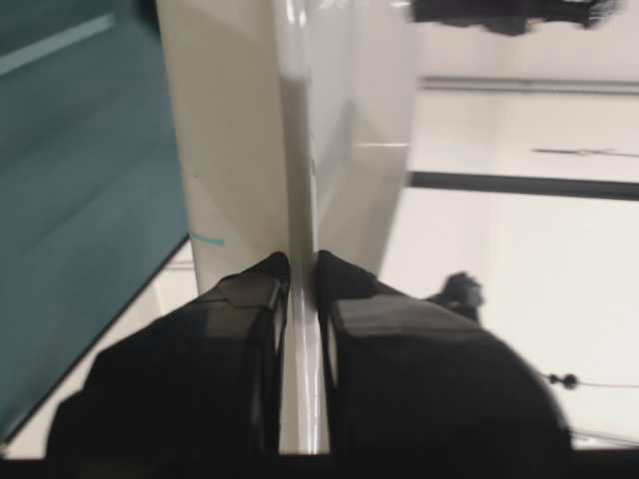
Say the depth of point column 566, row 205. About 138.0 cm from the camera.
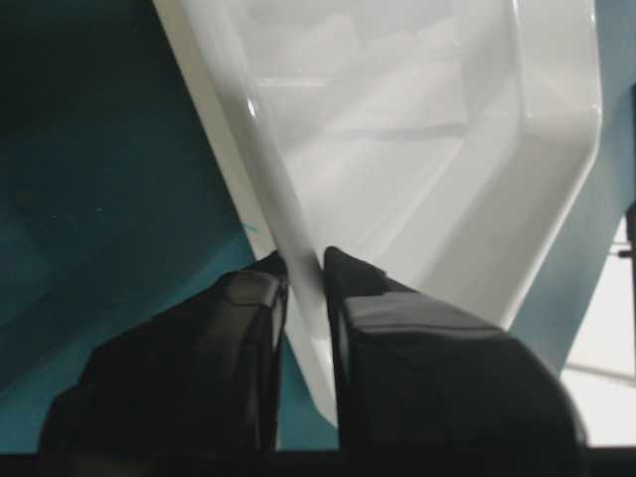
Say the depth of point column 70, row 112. About 14.7 cm from the camera.
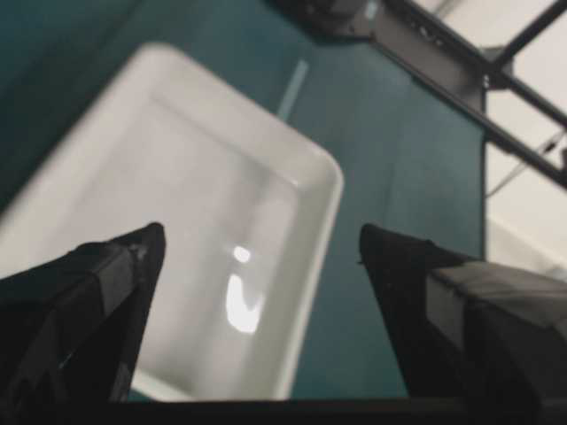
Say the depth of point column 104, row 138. About 48.1 cm from the camera.
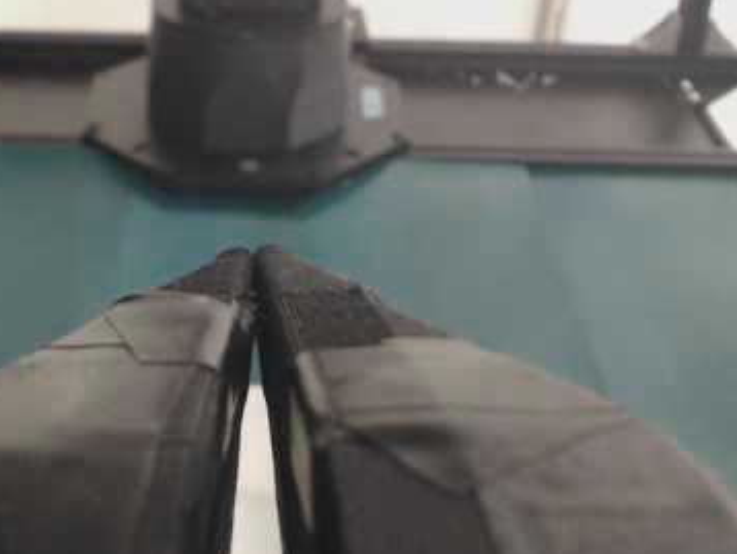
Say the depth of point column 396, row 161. About 82.3 cm from the camera.
